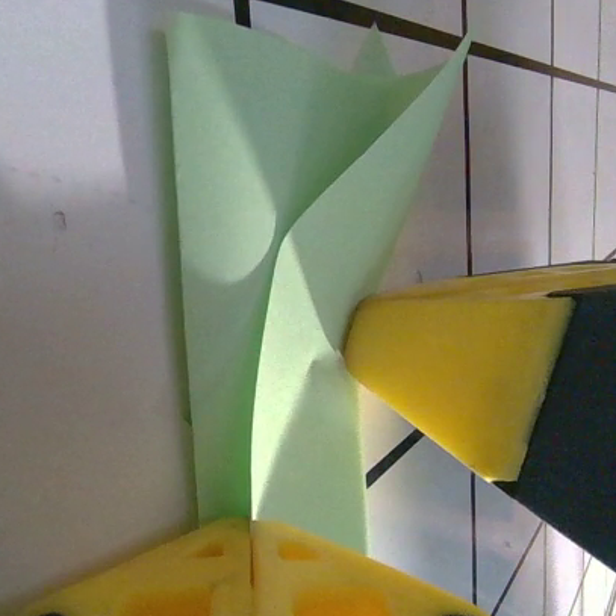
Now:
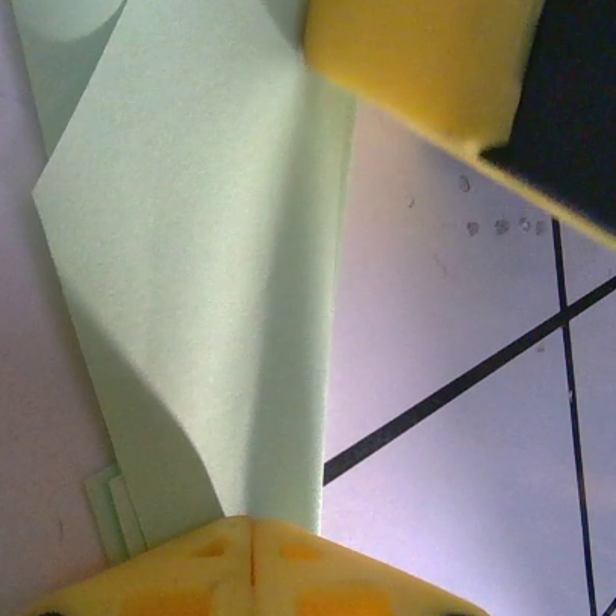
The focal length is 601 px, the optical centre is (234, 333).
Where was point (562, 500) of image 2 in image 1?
[460, 538]
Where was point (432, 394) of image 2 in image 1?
[386, 452]
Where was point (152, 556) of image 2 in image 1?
on the gripper
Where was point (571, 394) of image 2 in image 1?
hidden
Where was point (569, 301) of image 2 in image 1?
hidden
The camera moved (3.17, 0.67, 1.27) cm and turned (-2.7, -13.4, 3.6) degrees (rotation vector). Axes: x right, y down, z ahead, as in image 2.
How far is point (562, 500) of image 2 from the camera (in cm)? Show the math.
In image 1: (460, 538)
Lens distortion: small
Corrected for the turn = (460, 538) rotated by (2.7, 13.4, -3.6) degrees = (648, 510)
Parallax in x = 648 − 562 = 86 px
Pixels from centre = 648 − 234 = 414 px
Depth = (focal length × move right − pixels from centre × move ahead) / parallax = (601 × 3.17 − 414 × 1.27) / 86 = (1905.17 − 525.78) / 86 = 1379.39 / 86 = 16.0 cm
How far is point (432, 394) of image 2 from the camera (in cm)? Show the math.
In image 1: (386, 452)
Lens distortion: small
Corrected for the turn = (386, 452) rotated by (2.7, 13.4, -3.6) degrees = (553, 417)
Parallax in x = 553 − 432 = 121 px
Pixels from centre = 553 − 234 = 319 px
Depth = (focal length × move right − pixels from centre × move ahead) / parallax = (601 × 3.17 − 319 × 1.27) / 121 = (1905.17 − 405.13) / 121 = 1500.04 / 121 = 12.4 cm
